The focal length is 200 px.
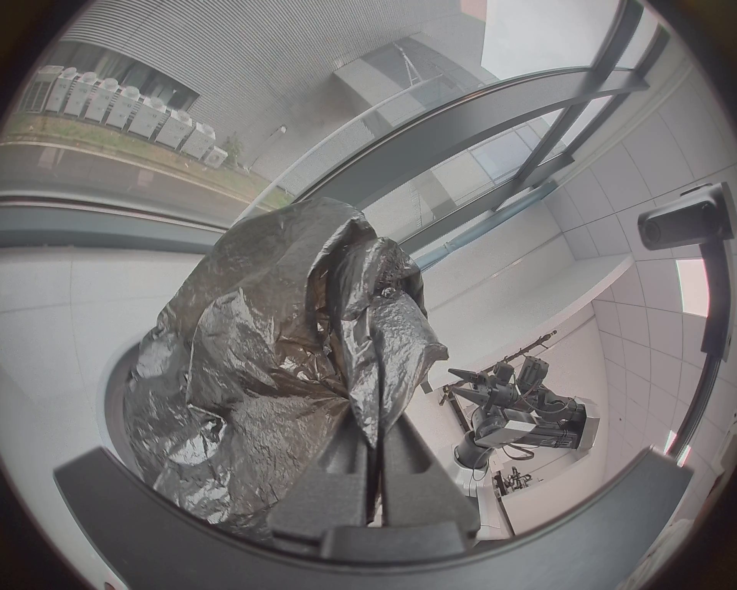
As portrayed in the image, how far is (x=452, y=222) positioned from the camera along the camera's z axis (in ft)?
6.214

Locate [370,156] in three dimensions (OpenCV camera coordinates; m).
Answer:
(0.007, -0.482, 0.605)

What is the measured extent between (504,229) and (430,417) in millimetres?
2572

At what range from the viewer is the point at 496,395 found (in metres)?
0.333

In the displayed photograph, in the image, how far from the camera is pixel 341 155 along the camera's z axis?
59.7 centimetres

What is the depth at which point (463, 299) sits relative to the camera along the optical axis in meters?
2.635

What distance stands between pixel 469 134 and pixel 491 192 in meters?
1.622

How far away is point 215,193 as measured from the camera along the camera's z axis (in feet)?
1.511

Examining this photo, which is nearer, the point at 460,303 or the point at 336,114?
the point at 336,114

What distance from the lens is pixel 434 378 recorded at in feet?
6.171

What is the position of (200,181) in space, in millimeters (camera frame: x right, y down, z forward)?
(-460, -310, 395)

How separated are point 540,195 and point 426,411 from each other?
3.050 metres

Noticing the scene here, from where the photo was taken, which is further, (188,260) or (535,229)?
(535,229)

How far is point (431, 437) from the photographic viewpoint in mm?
1454

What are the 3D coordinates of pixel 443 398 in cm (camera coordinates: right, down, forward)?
(96.5, 133.9, 231.0)

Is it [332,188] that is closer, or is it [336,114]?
[336,114]

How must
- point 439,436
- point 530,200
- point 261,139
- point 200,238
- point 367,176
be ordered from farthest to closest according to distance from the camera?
1. point 530,200
2. point 439,436
3. point 367,176
4. point 200,238
5. point 261,139

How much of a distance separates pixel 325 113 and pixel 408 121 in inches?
12.13

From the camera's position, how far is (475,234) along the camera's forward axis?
8.031 ft

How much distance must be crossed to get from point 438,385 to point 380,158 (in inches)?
78.96

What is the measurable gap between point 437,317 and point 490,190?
179.2 centimetres

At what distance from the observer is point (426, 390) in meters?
1.913

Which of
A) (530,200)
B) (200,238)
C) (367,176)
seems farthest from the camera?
(530,200)
